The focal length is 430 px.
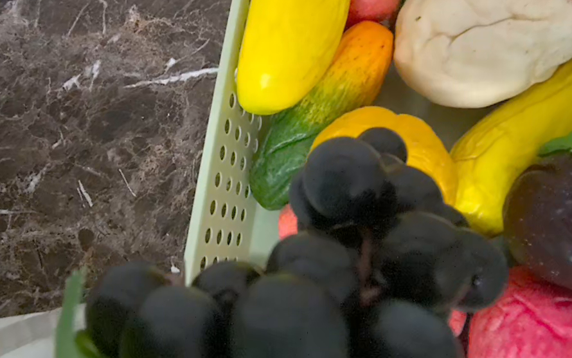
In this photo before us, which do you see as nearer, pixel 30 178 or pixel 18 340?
pixel 18 340

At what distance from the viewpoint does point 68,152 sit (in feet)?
1.164

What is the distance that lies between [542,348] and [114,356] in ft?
0.630

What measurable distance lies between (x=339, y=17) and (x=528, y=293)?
0.149 meters

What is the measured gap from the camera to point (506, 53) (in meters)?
0.228

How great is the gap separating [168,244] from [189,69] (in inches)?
5.20

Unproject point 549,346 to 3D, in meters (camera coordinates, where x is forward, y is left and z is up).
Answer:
(0.208, -0.105, -0.063)

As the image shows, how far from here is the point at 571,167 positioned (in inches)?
7.91

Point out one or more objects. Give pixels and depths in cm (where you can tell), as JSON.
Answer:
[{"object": "black grapes", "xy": [310, 313]}, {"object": "green basket", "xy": [216, 179], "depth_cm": 24.8}]

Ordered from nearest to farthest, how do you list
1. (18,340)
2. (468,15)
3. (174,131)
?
(468,15)
(18,340)
(174,131)

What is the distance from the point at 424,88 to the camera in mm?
251

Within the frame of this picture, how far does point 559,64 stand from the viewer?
9.10 inches

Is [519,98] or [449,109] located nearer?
[519,98]

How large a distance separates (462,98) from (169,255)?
0.216m

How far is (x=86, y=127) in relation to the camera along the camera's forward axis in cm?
35.4

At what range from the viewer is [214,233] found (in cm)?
24.8

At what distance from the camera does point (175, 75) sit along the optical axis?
341mm

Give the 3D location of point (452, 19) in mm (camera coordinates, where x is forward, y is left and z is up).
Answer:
(232, -82, 77)
